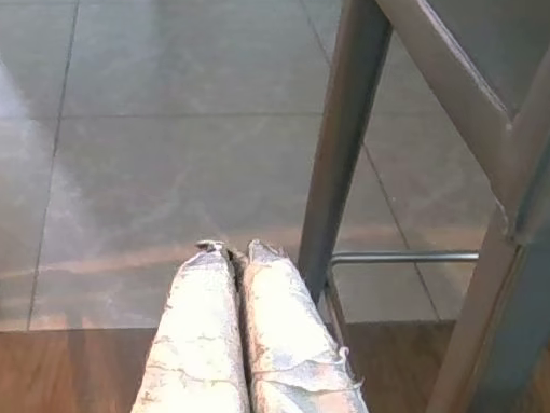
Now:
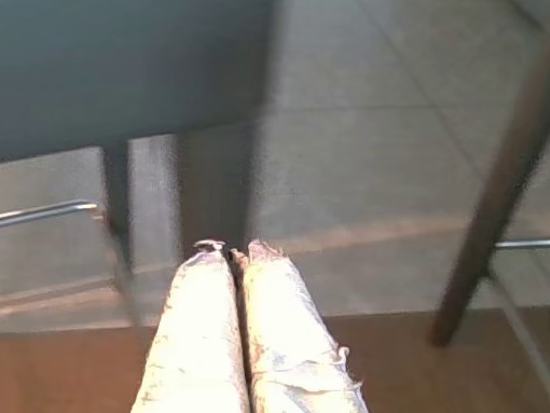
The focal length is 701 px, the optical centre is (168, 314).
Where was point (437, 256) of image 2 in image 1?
hidden
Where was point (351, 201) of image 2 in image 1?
[240, 209]
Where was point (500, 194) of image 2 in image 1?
[322, 207]
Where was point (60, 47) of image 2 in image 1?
out of view
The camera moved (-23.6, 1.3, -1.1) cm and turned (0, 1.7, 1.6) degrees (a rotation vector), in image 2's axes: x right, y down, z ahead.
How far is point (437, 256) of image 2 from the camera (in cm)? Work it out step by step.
Match in image 1: hidden, so can't triangulate
Depth by eye ≈ 111.6 cm
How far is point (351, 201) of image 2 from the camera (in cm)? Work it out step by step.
Match in image 1: (240, 209)
Lens distortion: small
Without the rotation = (240, 209) rotated by (0, -1.7, -1.6) degrees = (216, 208)
Parallax in x = 216 − 351 = -135 px
Pixels from centre = 216 − 168 = 48 px
Depth = (focal length × move right − pixels from centre × move ahead) ÷ parallax = (701 × (-23.6) − 48 × (-1.1)) ÷ (-135) = (-16543.6 − (-52.8)) ÷ (-135) = -16490.8 ÷ (-135) = 122.2 cm
